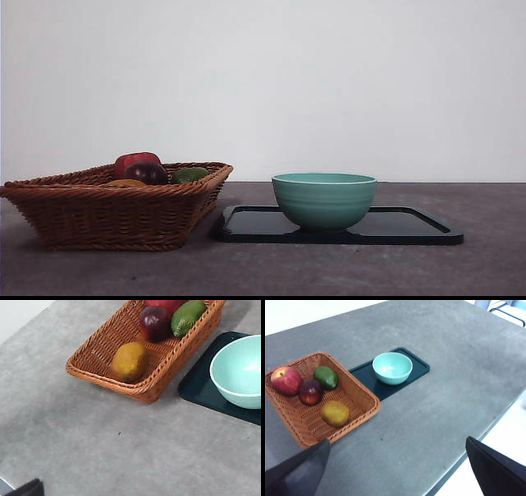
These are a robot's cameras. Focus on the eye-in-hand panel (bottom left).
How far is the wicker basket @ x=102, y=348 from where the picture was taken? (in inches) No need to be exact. 25 in
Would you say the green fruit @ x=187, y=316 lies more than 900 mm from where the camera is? no
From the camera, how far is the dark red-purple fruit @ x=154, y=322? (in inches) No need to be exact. 24 in
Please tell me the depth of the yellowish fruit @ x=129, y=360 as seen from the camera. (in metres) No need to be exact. 0.55 m
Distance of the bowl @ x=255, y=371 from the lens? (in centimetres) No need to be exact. 49 cm
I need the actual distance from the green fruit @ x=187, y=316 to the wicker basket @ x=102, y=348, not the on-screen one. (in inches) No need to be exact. 7 in
